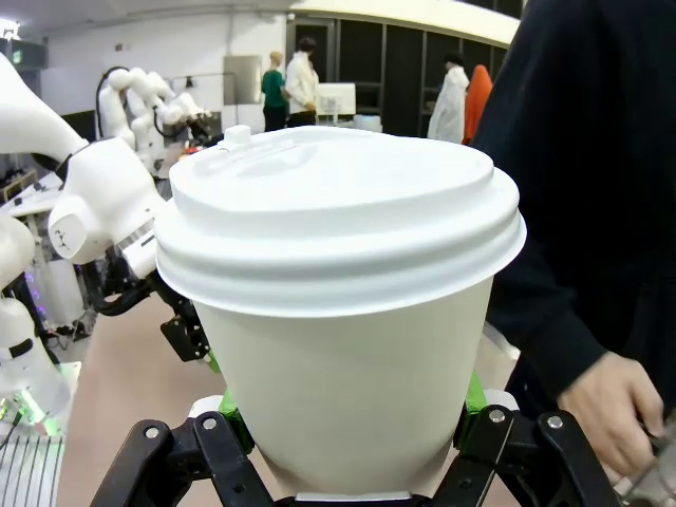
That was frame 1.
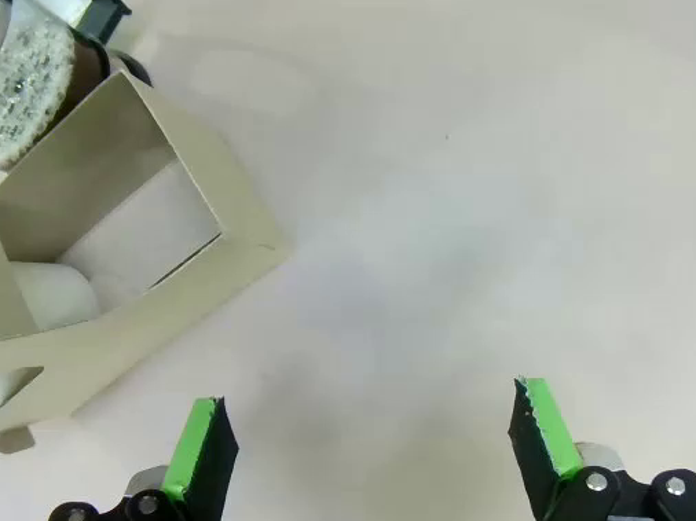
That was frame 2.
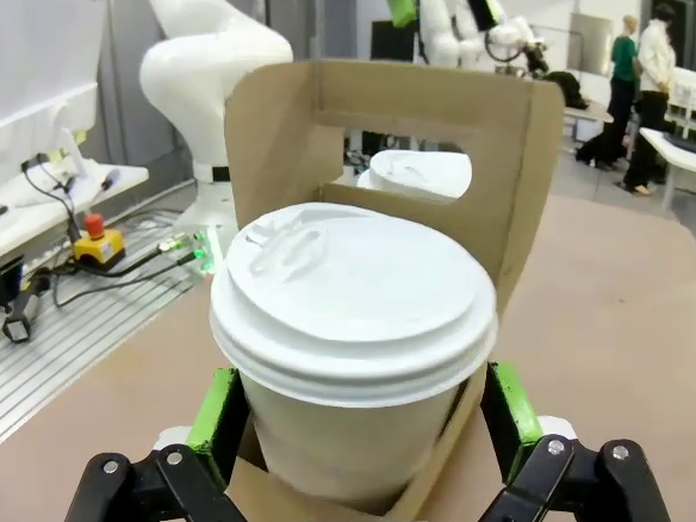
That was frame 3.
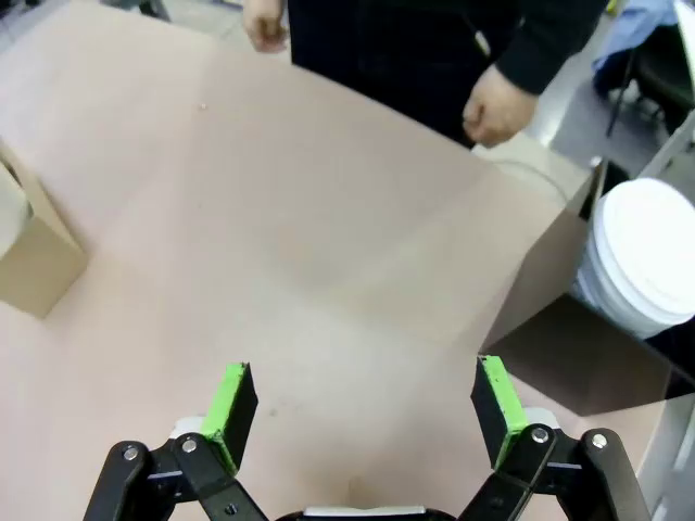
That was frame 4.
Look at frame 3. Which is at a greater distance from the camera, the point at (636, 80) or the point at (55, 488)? The point at (636, 80) sits farther back.
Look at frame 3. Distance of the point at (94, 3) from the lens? The camera is 0.867 m from the point at (94, 3).
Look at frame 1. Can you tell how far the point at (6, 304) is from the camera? I'd estimate 0.533 m.
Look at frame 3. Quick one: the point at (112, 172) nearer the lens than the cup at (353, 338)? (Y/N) N.
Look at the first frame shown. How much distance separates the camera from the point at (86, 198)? That's 0.397 m.
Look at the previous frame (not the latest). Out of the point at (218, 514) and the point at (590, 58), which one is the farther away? The point at (590, 58) is the farther one.
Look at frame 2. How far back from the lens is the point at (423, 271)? Roughly 0.238 m from the viewpoint.
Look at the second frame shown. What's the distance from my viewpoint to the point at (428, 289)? Roughly 0.237 m from the viewpoint.
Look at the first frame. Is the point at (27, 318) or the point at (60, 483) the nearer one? The point at (60, 483), I think.
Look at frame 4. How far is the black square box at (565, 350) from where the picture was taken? 0.207 m or so.
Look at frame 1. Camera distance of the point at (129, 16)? About 4.117 m from the camera.
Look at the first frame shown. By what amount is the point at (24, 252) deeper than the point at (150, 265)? Around 0.172 m deeper.
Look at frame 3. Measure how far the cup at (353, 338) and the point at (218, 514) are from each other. The distance is about 0.049 m.
